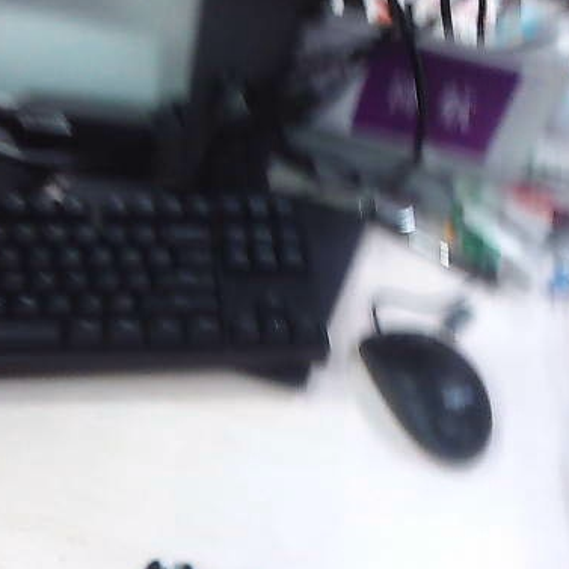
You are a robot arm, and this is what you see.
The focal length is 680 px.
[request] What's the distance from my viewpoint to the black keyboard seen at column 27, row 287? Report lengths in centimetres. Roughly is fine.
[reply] ~43 centimetres
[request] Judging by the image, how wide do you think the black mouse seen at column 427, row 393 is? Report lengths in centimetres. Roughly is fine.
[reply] ~6 centimetres
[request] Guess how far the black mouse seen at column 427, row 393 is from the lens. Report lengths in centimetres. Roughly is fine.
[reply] ~43 centimetres
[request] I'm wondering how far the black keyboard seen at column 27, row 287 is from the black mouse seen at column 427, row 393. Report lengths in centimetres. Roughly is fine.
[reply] ~26 centimetres
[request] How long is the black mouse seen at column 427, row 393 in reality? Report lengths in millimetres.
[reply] ~91 millimetres
